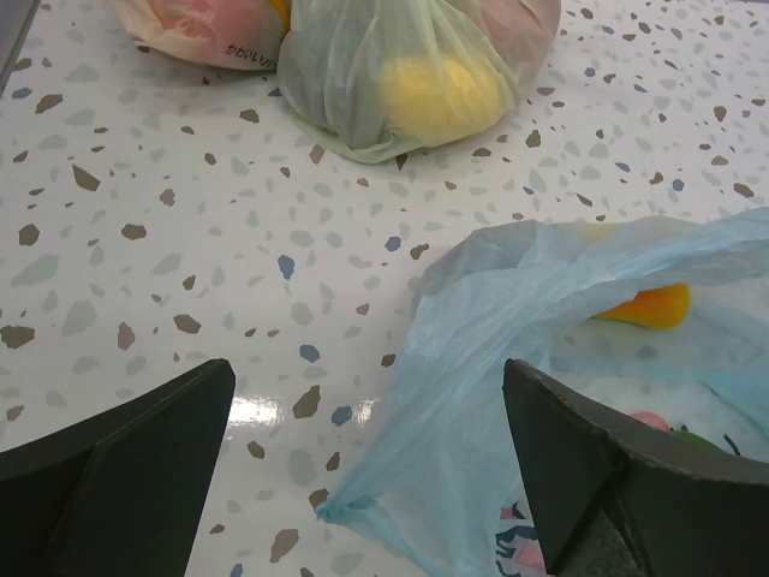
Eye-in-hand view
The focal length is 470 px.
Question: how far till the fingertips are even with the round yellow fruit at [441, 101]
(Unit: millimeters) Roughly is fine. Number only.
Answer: 260

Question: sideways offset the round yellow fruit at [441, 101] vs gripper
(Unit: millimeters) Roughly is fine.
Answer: 47 to the right

